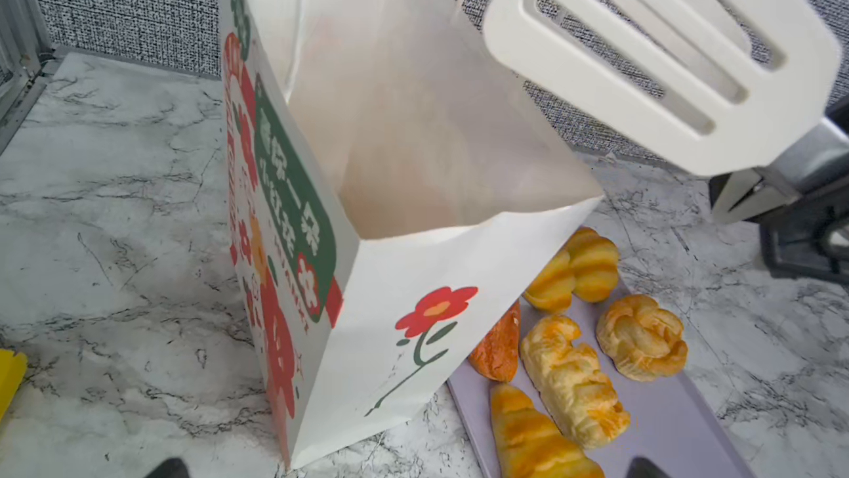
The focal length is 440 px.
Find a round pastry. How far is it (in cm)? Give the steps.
Position in the image: (640, 329)
Endpoints: (617, 366), (671, 312)
Size in pixels = sqrt((671 - 617)^2 + (366 - 312)^2) = 76 px
Physical size ≈ 8.2 cm
Depth = focal length * physical size / size in pixels = 440 * 8.2 / 76 = 47.5 cm
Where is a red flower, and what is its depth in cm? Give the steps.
Position in the image: (443, 302)
Endpoints: (397, 329), (474, 287)
Size in pixels = sqrt((474 - 397)^2 + (329 - 287)^2) = 88 px
Physical size ≈ 3.7 cm
Depth = focal length * physical size / size in pixels = 440 * 3.7 / 88 = 18.5 cm
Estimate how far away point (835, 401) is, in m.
0.532
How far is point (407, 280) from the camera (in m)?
0.158
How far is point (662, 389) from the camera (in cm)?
46.4
